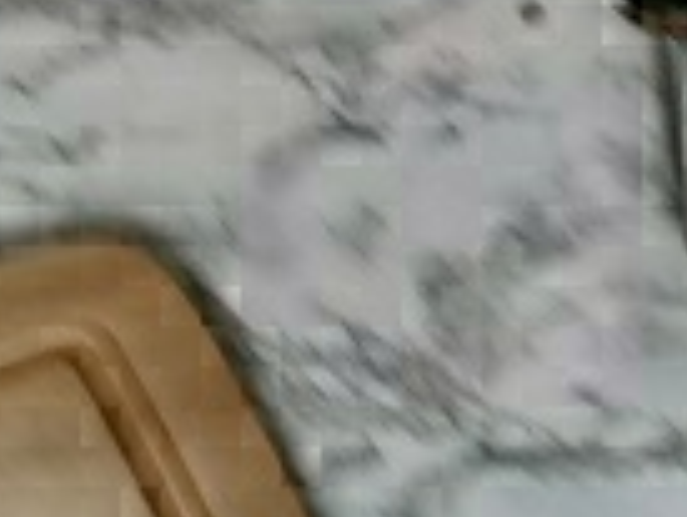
**Question:** How far back from the lens is the spot at (483, 57)? Round it. Say it as you would aloud.
**Answer:** Thirty-five centimetres.

**Question:** depth of the spot at (368, 37)
Round it. Say it as you would aloud.
**Answer:** Thirty-five centimetres.

**Question:** distance between the spot at (634, 343) and the spot at (368, 37)? Round it. Say it as you would aloud.
**Answer:** Nine centimetres.

**Question:** Find the distance between the spot at (493, 378) and the camera. Round it. Say it as you would aloud.
**Answer:** Thirty-five centimetres.

**Question:** Find the distance between the spot at (498, 318) and the camera. Round it. Say it as you would aloud.
**Answer:** Thirty-five centimetres.

**Question:** Quick sanity check: the spot at (589, 494) more than 22 centimetres out from the camera? Yes or no?
**Answer:** Yes.

**Question:** Estimate the distance from the camera to the spot at (634, 343). Round it. Say it as you would aloud.
**Answer:** Thirty-five centimetres.

